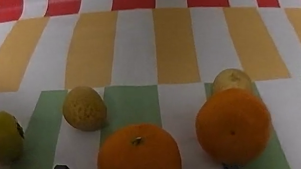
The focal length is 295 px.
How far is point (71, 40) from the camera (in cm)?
24.8
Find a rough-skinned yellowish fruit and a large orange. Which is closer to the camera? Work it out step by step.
Rough-skinned yellowish fruit: at (85, 108), depth ≈ 16.4 cm
Large orange: at (140, 164), depth ≈ 12.8 cm
Compare the depths: 12.8 < 16.4
Closer to the camera: large orange
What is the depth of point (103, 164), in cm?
13.5
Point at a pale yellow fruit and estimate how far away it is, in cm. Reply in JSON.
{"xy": [231, 78], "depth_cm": 16.9}
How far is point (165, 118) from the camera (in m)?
0.183
